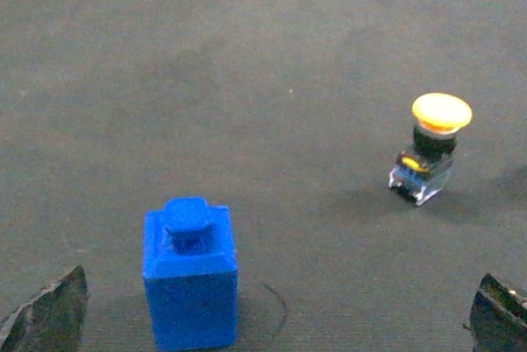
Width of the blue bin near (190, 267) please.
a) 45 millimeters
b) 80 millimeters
a
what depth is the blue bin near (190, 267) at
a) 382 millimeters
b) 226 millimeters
b
